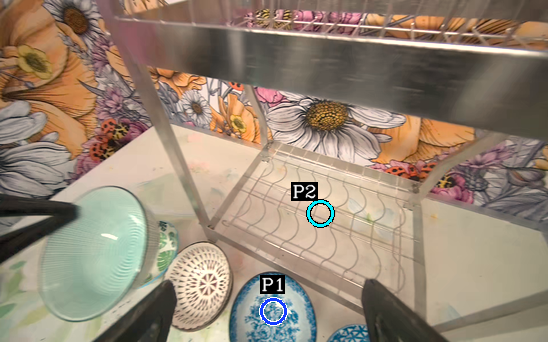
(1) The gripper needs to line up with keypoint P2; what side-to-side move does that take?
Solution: Right: 12.7 cm.
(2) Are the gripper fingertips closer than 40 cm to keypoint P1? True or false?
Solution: True.
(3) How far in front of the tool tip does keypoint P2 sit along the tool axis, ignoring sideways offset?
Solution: 30.8 cm.
